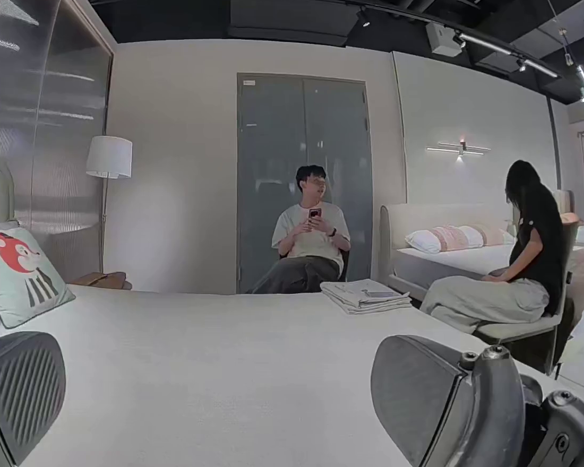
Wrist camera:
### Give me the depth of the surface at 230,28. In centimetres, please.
Roughly 259.3 centimetres.

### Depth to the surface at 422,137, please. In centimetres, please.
Roughly 328.1 centimetres.

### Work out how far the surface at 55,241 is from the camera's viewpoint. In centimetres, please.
Roughly 168.4 centimetres.

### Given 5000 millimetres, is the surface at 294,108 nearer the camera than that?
Yep.

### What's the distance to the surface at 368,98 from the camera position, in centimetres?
Roughly 311.8 centimetres.

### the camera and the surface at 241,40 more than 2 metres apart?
Yep.

